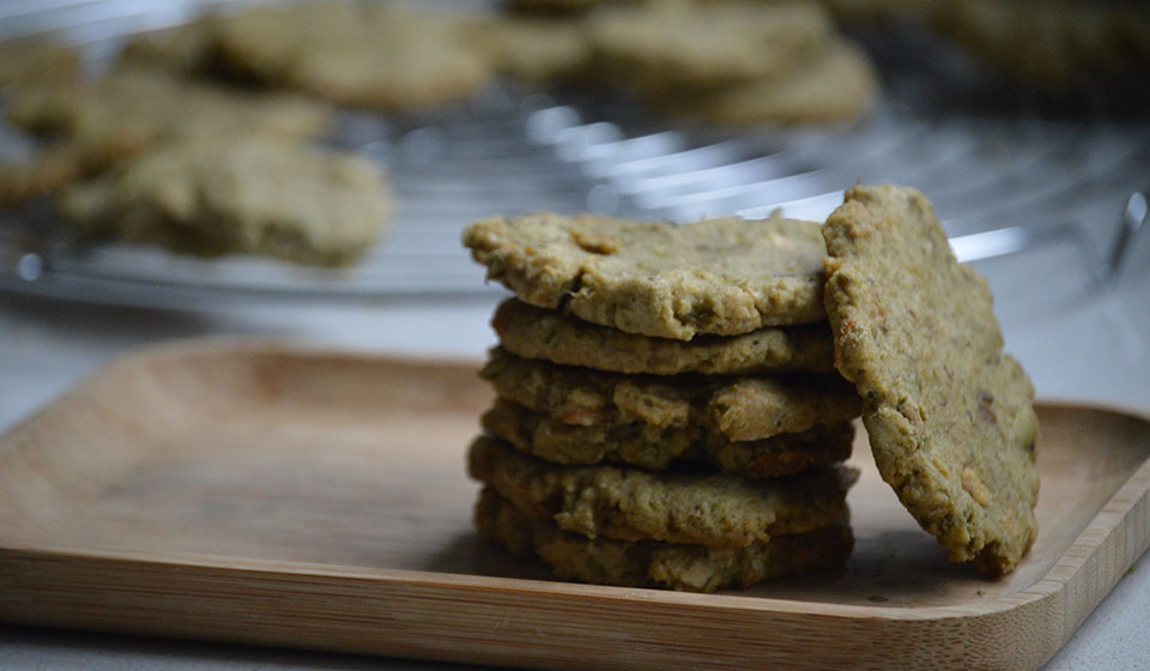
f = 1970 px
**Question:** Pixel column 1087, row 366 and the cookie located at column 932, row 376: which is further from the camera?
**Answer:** Pixel column 1087, row 366.

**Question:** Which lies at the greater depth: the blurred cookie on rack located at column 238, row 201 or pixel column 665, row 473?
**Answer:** The blurred cookie on rack located at column 238, row 201.

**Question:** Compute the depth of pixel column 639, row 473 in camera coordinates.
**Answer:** About 13 in.

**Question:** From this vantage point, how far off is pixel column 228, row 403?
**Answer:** About 17 in.

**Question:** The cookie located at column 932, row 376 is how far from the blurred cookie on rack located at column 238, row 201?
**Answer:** About 8 in.

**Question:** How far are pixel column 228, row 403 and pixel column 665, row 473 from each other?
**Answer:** About 5 in.

